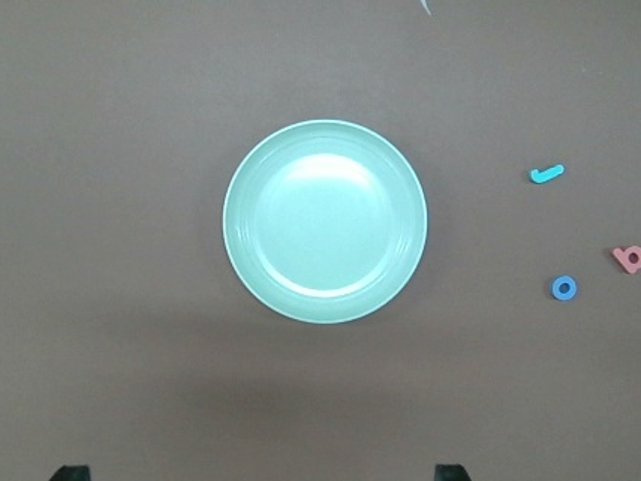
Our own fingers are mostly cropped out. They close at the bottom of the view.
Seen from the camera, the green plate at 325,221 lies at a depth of 23.0 inches.
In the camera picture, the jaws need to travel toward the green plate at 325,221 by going up.
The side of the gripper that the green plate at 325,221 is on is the right.
